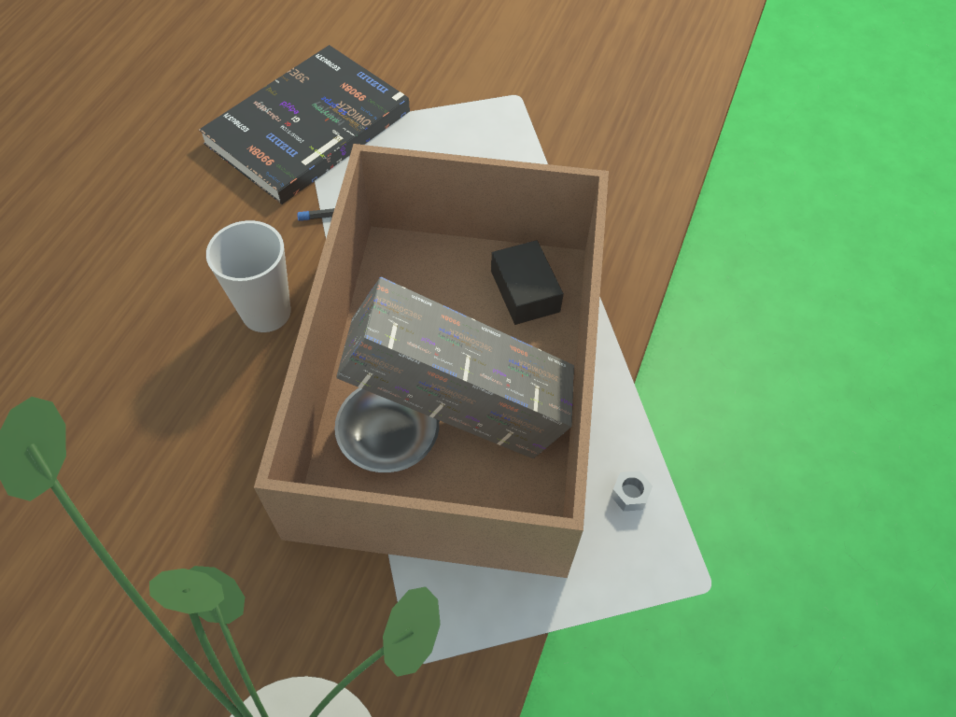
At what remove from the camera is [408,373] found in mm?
728

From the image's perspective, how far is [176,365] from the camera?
34.28 inches

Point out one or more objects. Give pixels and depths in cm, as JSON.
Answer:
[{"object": "book", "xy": [304, 122], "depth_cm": 102.3}, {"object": "cup", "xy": [250, 259], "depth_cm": 87.3}]

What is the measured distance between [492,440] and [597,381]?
0.143 meters

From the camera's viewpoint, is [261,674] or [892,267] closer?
[261,674]

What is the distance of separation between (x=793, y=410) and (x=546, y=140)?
2.835ft

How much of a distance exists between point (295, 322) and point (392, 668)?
0.488 metres

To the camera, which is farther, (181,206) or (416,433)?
(181,206)

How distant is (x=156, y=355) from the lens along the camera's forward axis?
0.877m

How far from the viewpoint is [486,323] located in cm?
89.9

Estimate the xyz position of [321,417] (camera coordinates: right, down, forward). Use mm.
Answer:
(-153, 58, 837)

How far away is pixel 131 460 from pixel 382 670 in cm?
31.5

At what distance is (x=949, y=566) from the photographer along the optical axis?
1.476m

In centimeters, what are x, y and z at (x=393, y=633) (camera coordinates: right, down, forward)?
(-4.9, 15.9, 49.6)

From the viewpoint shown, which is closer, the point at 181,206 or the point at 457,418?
the point at 457,418

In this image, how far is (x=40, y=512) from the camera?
0.786m

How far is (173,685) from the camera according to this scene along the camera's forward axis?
2.326 feet

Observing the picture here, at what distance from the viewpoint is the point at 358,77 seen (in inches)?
41.99
